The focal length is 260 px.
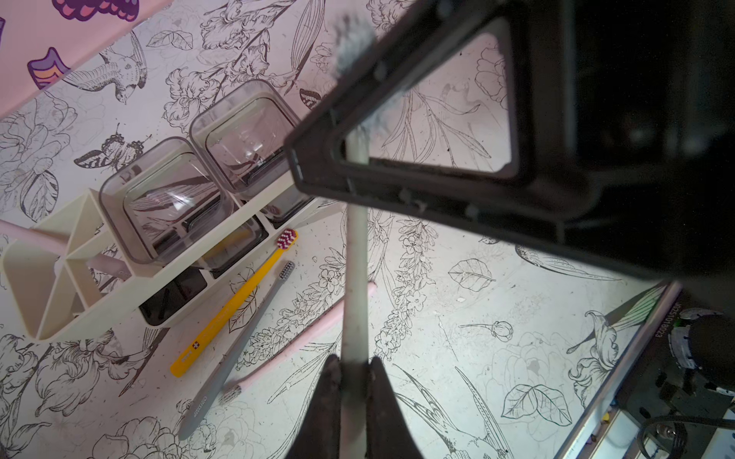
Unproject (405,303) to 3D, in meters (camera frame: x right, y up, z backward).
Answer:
(0.054, -0.079, -0.277)

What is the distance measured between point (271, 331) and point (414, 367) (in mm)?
152

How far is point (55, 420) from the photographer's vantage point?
252 mm

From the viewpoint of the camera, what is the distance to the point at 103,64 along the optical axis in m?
0.357

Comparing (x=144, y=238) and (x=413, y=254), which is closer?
(x=144, y=238)

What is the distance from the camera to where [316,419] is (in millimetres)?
65

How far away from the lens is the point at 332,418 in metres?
0.066

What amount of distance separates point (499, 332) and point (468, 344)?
0.115 ft

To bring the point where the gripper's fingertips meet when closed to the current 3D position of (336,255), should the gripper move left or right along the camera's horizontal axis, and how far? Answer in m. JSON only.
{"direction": "left", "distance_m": 0.021}

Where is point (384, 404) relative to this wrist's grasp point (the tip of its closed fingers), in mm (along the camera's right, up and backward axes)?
(8, 5, 26)

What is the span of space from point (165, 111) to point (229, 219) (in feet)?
0.809

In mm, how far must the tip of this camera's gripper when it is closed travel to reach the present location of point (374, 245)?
200

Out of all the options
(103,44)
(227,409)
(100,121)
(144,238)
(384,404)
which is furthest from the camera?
(103,44)

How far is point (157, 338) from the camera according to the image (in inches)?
10.65

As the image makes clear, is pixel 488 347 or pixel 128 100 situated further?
pixel 128 100

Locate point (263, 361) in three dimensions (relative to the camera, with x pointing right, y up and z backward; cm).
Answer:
(-9.4, -13.2, -26.5)

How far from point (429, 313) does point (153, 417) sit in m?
0.292

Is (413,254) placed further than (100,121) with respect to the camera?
No

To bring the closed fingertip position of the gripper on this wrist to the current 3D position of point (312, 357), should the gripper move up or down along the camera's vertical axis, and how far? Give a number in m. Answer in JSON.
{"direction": "down", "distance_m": 0.078}

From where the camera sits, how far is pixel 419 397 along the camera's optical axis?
0.255m

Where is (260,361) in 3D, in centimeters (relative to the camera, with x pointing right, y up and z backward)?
(-9.7, -13.2, -26.5)

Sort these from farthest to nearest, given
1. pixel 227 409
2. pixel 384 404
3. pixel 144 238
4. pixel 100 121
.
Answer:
pixel 100 121 > pixel 227 409 > pixel 144 238 > pixel 384 404

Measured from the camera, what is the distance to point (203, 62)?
1.170ft

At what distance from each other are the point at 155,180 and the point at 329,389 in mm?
222

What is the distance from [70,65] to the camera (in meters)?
0.375

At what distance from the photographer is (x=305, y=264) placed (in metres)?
0.288

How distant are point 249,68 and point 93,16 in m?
0.236
